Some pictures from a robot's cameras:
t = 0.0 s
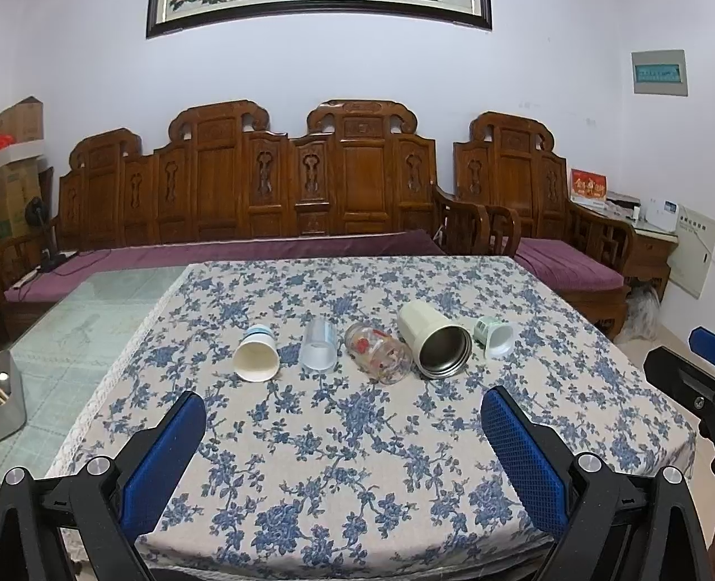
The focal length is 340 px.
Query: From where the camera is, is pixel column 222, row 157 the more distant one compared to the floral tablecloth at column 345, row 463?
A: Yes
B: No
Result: A
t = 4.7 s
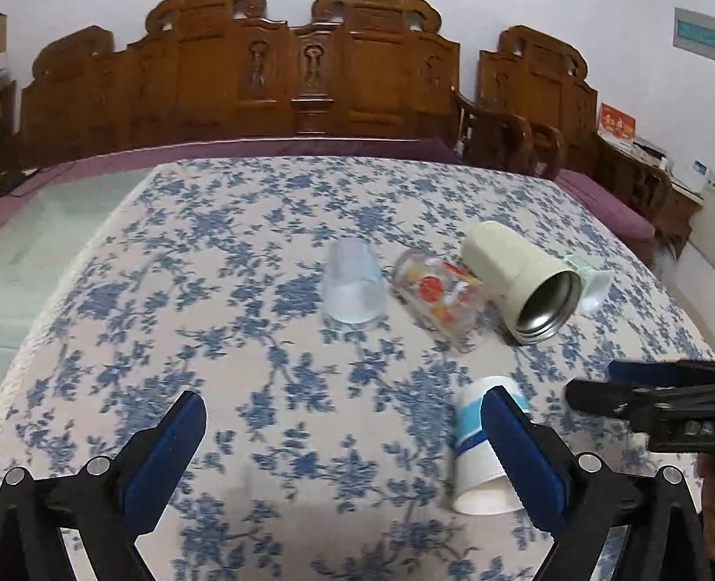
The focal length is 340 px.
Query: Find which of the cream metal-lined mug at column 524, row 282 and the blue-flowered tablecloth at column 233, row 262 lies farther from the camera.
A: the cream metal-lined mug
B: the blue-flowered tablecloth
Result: B
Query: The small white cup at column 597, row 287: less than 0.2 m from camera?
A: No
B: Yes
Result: A
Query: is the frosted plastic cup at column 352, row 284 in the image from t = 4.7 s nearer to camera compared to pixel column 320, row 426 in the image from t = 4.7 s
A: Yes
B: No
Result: B
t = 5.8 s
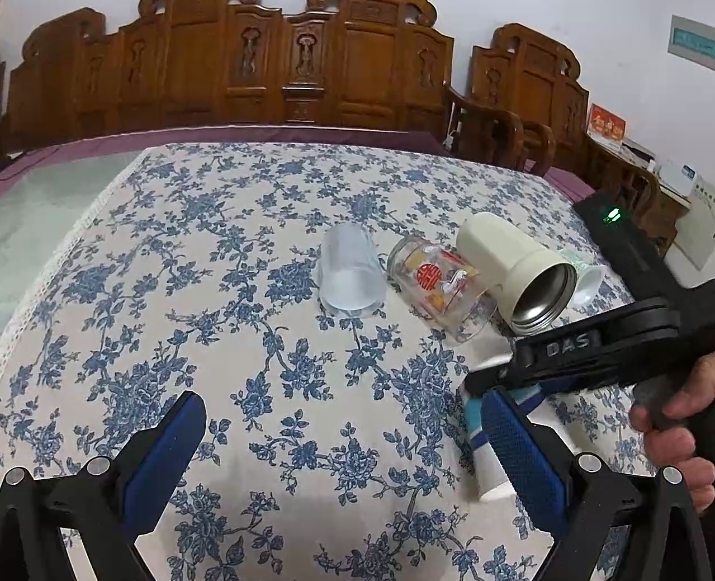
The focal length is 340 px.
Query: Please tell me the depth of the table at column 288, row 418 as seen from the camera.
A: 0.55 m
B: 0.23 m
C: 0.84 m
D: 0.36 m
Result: B
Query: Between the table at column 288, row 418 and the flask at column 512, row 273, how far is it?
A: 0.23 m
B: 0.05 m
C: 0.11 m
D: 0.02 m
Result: A
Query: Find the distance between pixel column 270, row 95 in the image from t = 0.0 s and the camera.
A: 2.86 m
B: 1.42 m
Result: B
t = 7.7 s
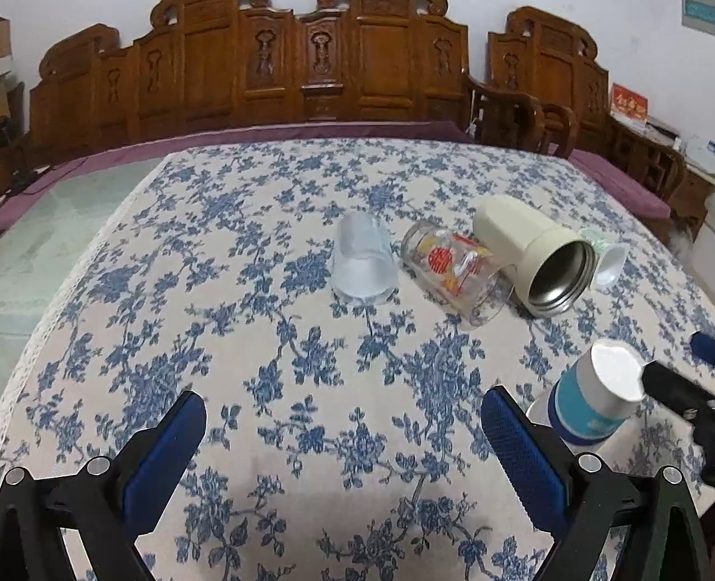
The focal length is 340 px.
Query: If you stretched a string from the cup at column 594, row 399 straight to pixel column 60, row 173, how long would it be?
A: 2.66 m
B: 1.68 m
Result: B
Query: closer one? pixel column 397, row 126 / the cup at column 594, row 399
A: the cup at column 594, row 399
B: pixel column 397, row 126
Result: A
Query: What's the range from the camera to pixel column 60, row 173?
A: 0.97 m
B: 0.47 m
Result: A
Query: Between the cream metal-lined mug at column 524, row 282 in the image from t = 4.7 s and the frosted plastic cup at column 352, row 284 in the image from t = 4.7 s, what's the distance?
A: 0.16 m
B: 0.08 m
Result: A
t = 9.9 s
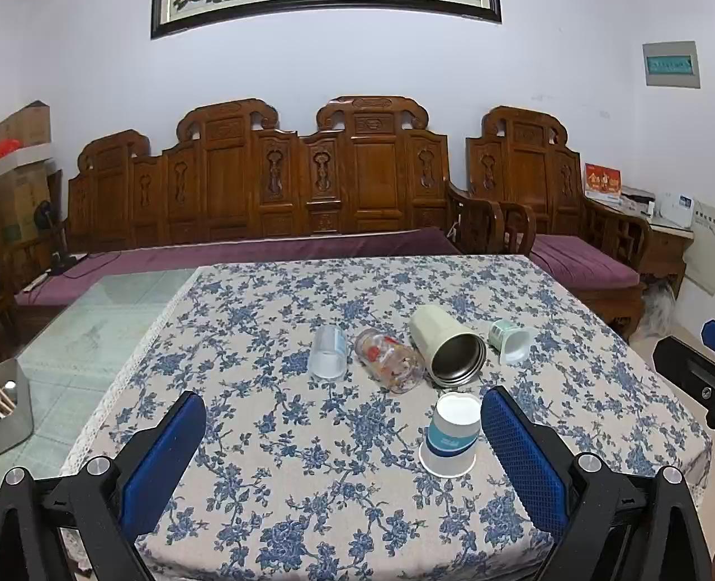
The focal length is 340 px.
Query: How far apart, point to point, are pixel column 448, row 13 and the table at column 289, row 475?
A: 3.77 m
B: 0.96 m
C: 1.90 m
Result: C
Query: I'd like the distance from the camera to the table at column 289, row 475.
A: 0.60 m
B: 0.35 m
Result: B
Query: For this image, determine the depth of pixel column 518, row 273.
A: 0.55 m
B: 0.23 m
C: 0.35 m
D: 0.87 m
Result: D
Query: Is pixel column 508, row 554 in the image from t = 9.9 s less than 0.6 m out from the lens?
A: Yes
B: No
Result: A
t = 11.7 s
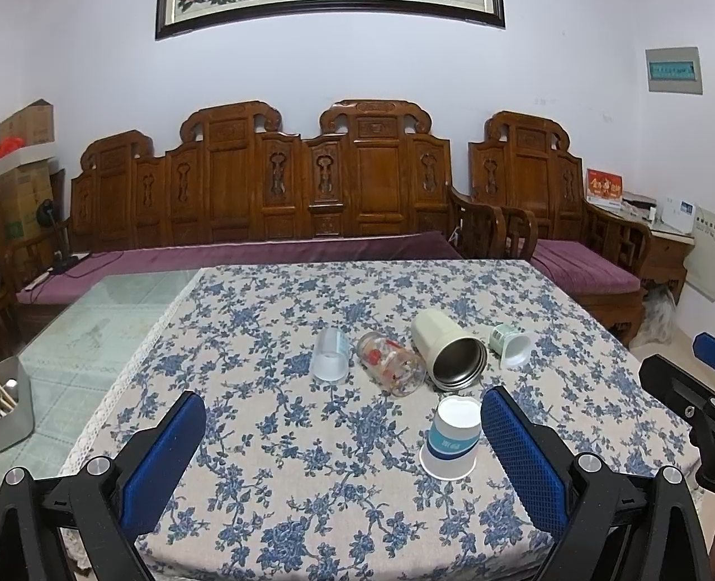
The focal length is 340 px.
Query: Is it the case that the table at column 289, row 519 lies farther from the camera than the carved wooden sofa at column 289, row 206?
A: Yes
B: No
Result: B
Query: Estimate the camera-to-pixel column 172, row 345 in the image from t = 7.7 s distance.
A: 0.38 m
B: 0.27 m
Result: B
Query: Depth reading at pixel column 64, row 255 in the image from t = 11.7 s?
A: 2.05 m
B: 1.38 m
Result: B
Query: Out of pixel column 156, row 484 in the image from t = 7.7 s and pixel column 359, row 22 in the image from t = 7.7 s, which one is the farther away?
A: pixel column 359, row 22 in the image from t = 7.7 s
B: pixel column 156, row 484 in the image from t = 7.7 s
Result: A
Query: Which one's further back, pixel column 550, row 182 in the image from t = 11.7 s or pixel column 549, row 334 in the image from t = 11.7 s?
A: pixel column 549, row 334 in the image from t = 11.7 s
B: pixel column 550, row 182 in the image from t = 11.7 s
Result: B
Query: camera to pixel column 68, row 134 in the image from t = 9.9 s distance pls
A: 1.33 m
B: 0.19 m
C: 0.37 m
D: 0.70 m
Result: A
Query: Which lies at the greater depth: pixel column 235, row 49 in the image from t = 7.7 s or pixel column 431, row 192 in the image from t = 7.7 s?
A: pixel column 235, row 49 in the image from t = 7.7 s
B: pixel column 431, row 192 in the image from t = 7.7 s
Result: A
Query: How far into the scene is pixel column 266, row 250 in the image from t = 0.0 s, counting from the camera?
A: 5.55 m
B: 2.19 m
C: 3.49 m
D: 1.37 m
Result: D
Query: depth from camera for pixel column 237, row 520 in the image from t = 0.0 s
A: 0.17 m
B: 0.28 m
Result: B
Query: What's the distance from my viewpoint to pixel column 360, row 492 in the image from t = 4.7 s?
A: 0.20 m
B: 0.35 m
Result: A
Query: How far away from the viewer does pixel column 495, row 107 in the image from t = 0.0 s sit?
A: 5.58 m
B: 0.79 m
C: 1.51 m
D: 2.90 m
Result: C
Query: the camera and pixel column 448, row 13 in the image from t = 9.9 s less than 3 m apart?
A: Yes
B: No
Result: A
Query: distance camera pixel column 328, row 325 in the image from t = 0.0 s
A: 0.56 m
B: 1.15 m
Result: A
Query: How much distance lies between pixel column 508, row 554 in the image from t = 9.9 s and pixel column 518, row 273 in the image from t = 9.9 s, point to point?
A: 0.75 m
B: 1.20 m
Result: A
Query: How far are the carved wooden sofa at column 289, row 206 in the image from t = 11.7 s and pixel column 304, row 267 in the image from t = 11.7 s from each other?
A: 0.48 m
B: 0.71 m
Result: B
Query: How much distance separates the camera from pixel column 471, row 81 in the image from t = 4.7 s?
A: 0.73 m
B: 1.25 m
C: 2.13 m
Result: B
